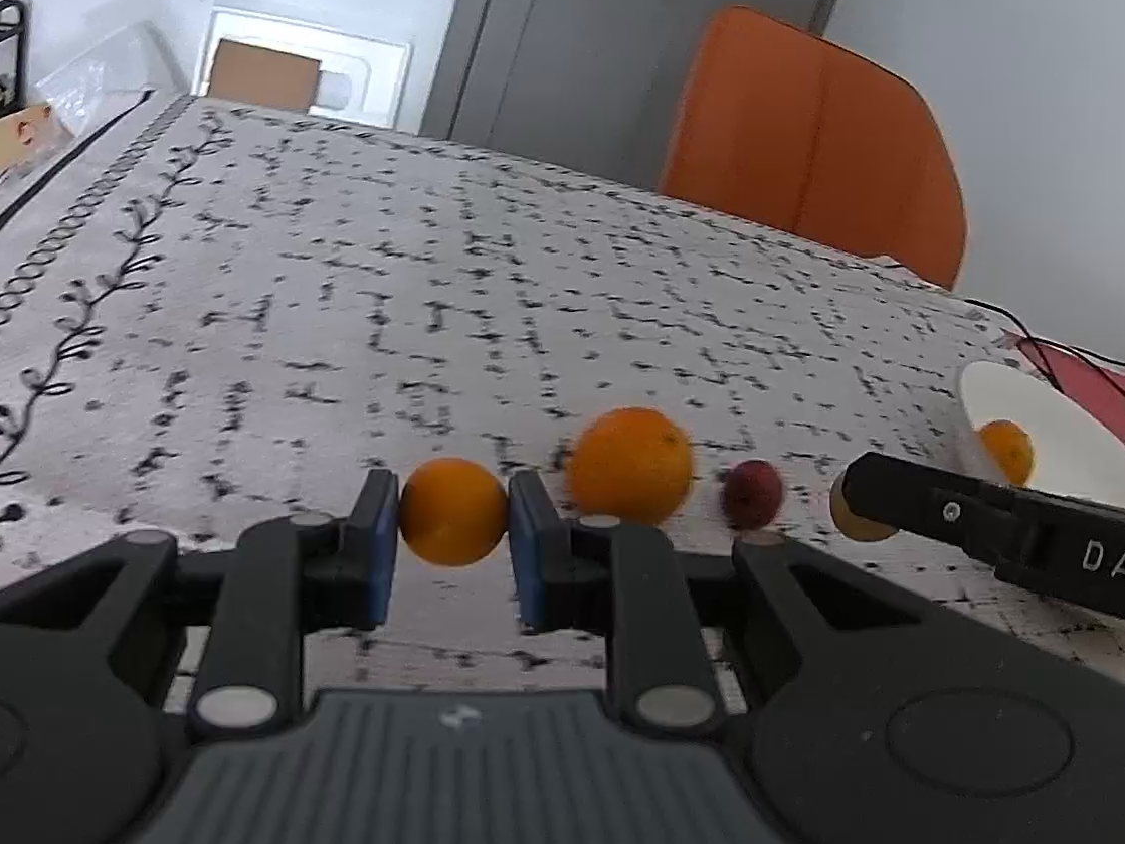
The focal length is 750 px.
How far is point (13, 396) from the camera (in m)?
0.204
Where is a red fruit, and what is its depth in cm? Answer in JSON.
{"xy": [752, 494], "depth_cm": 24.5}
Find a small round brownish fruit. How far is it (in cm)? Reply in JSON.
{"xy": [864, 526], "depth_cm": 16.9}
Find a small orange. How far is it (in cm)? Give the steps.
Location: (628, 467)
Edge pixels: (570, 453), (693, 473)
Size in pixels = √((693 − 570)² + (473 − 453)²) = 125 px
Real size ≈ 4.0 cm
Distance from the camera = focal length × real size / size in pixels = 750 × 4.0 / 125 = 24.0 cm
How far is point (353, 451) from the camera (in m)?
0.231
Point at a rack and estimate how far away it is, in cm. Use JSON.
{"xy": [3, 26], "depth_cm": 143.0}
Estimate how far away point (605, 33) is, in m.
1.623
